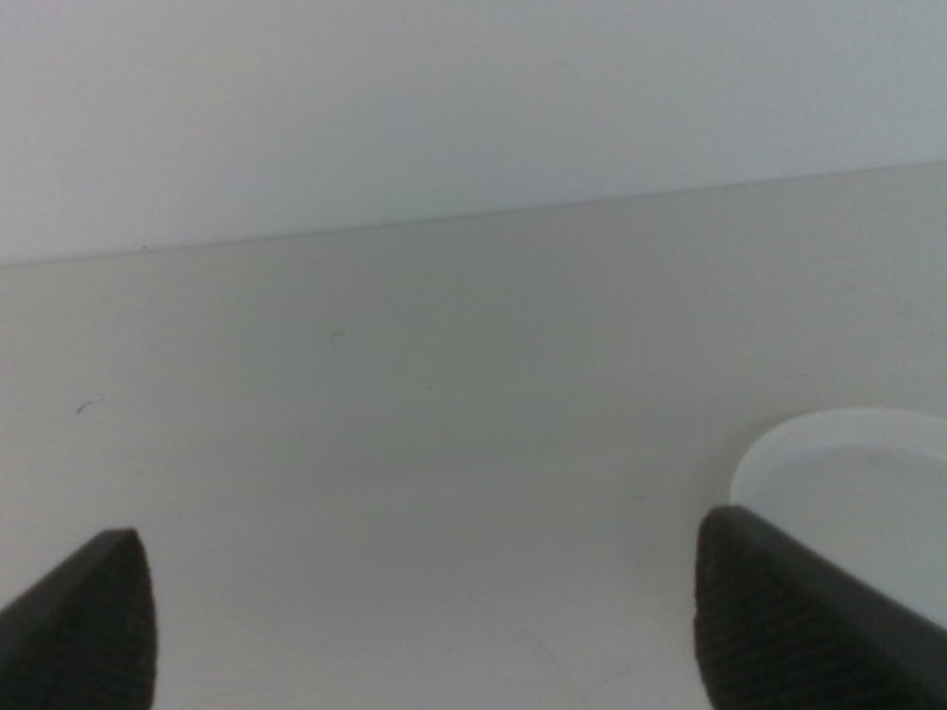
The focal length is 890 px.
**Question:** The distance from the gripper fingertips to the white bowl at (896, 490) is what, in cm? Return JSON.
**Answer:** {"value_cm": 44.0}

